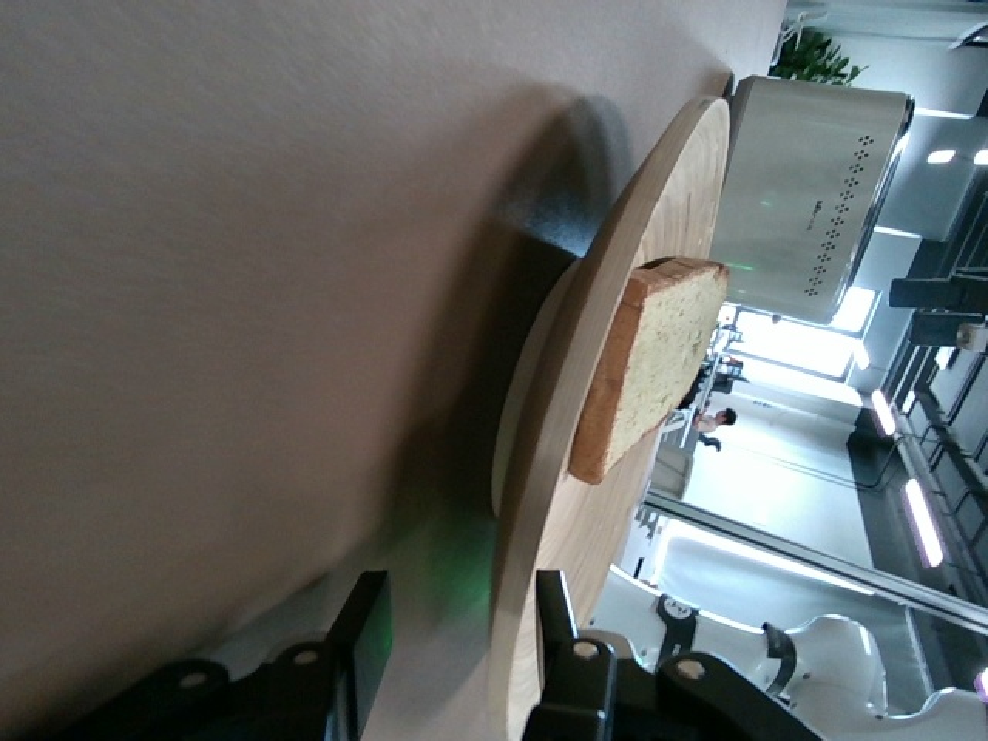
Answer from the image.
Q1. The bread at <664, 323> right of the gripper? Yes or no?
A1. yes

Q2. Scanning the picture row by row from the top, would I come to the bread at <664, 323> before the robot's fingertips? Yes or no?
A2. yes

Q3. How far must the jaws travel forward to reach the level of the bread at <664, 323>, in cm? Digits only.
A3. 10.1

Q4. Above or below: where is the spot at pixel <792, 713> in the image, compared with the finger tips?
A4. below

